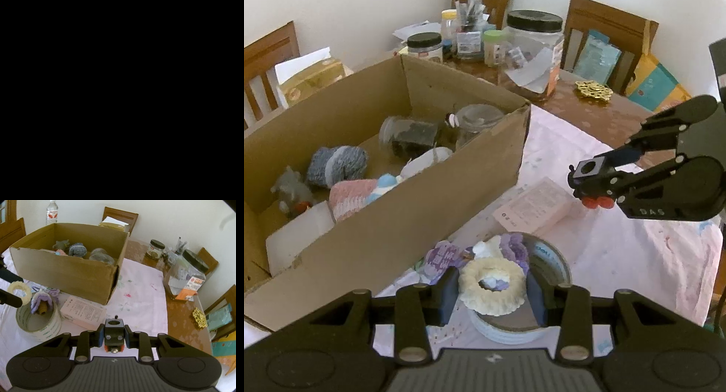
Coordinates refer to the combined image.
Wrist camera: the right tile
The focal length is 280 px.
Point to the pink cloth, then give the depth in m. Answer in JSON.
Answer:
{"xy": [626, 254], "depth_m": 0.255}

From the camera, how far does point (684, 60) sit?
2.422 feet

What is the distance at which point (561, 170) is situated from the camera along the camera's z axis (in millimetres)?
333

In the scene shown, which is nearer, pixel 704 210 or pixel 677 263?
pixel 704 210

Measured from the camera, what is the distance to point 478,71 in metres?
0.53

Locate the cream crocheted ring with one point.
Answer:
(492, 286)

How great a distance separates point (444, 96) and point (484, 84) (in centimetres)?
7.9

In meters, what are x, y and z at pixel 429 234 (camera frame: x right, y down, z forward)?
(-0.048, 0.033, 0.235)

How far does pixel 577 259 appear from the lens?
0.831 feet

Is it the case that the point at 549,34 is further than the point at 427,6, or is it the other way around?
the point at 427,6

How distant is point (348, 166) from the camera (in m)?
0.29

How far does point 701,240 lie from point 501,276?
11.22 inches

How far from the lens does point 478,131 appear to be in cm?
24.0

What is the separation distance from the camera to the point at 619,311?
0.250ft

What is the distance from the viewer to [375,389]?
0.145ft

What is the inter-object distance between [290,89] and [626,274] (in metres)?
0.58

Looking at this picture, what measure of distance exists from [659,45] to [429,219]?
107.8 cm

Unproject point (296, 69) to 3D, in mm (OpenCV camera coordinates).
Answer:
(-373, -255, 412)

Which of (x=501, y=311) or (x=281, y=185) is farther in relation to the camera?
(x=281, y=185)
